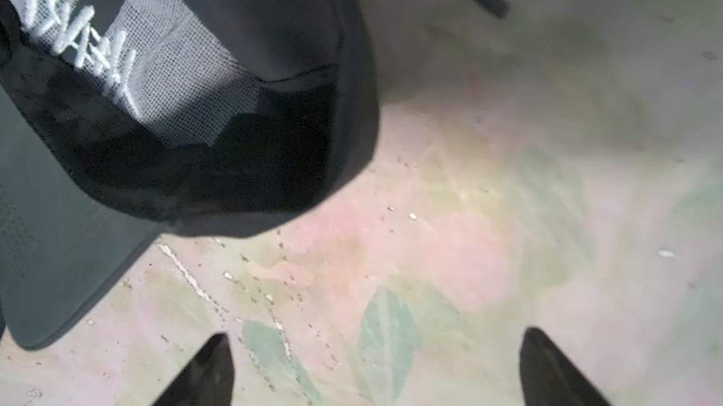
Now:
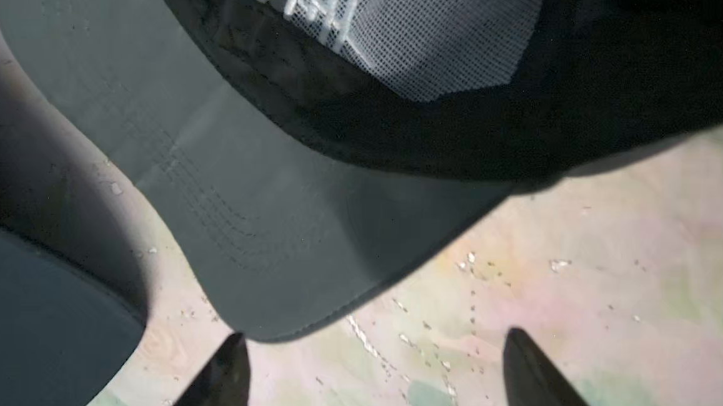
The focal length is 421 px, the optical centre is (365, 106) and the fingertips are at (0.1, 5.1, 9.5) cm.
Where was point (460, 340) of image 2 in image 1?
[275, 268]
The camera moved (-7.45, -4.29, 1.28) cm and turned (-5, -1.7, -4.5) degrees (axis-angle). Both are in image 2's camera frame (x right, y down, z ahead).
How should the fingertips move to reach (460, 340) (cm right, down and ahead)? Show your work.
Same point in image 1: (275, 268)
Lens distortion: small
Corrected for the turn = (275, 268) rotated by (5, 1.7, 4.5) degrees = (280, 220)
Shift in x = 280 − 460 = -180 px
Pixels from centre = 280 − 365 = -85 px
Depth = (focal length × move right − pixels from centre × move ahead) ÷ shift = (421 × (-7.45) − (-85) × 1.28) ÷ (-180) = (-3136.45 − (-108.8)) ÷ (-180) = -3027.65 ÷ (-180) = 16.8 cm
Right of the camera ≈ 3.8 cm
Down from the camera ≈ 8.7 cm
Offset = (right, down, depth) − fingertips = (3.8, 8.7, 16.8) − (0.1, 5.1, 9.5) = (3.7, 3.6, 7.3) cm
Would the fingertips close on that exact spot? no
